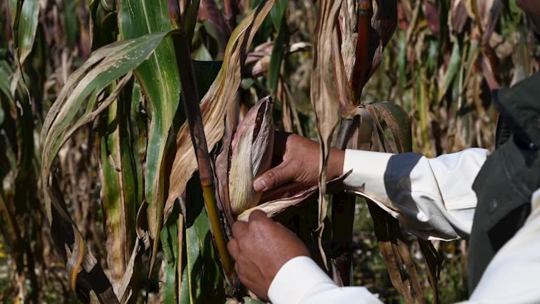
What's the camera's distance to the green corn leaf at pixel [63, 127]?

184 cm

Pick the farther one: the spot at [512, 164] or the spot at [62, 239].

the spot at [62, 239]

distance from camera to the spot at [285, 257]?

178 cm

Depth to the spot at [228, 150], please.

198 cm

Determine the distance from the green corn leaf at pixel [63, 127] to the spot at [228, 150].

29 cm

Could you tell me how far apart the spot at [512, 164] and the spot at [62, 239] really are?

78 cm

